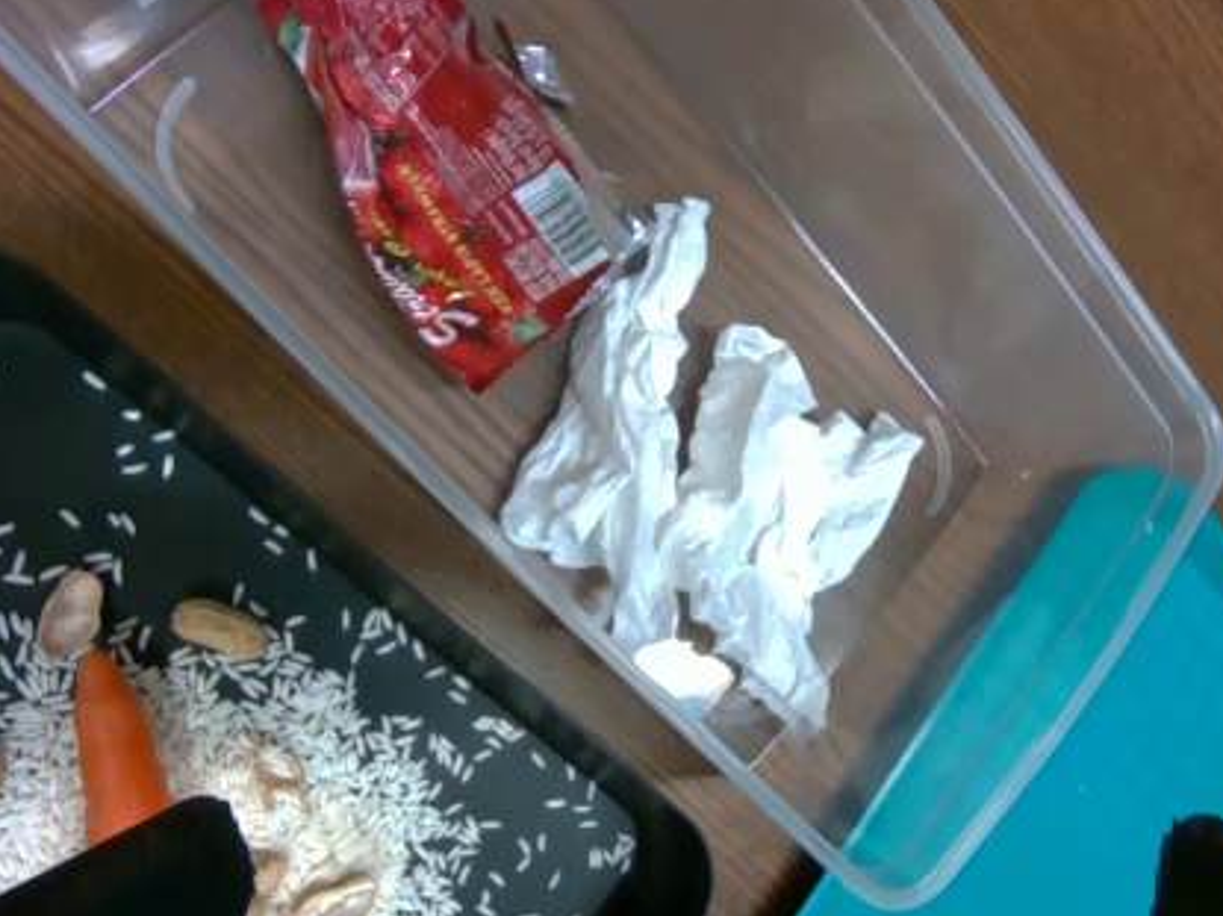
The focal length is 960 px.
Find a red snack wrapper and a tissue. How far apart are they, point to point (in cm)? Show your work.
Red snack wrapper: pixel (455, 166), depth ≈ 28.1 cm
Tissue: pixel (593, 496), depth ≈ 29.7 cm
Difference across the image ≈ 10.4 cm
Depth difference = 29.7 - 28.1 = 1.6 cm
Total distance = √(difference across the image² + depth difference²) = √(10.4² + 1.6²) = 10.5 cm
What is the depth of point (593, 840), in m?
0.314
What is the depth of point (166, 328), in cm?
27.1
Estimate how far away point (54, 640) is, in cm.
25.2
